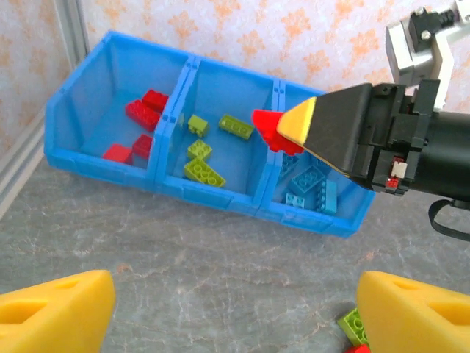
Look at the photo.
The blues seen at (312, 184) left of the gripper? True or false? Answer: False
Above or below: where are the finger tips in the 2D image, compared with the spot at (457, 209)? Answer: Below
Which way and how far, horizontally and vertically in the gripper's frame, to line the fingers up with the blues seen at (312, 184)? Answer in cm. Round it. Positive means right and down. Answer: 14, 16
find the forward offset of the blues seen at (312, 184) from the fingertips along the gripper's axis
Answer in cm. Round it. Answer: 38
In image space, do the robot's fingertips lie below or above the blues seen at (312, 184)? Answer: Below
